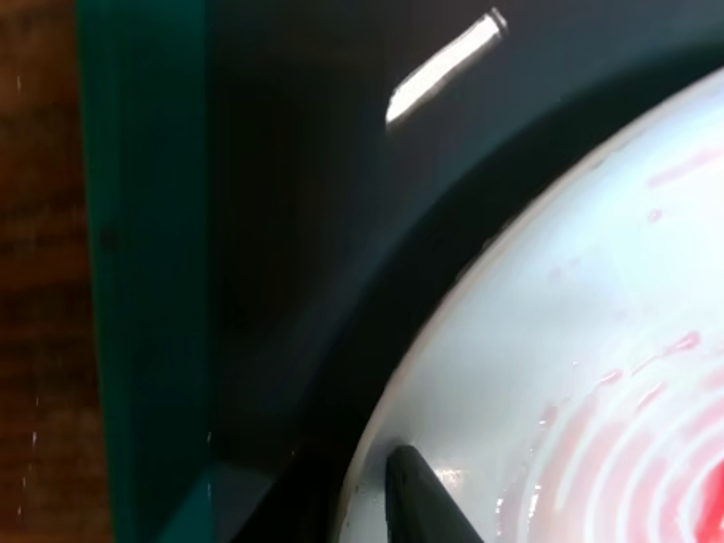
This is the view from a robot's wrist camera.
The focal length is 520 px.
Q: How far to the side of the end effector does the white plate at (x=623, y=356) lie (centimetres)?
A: 5.1 to the right
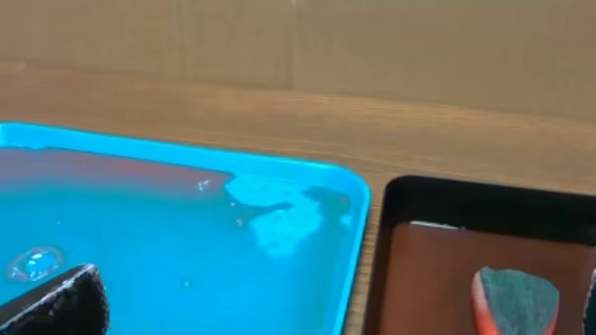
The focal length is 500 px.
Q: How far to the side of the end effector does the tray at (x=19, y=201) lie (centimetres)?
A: 27.3 to the left
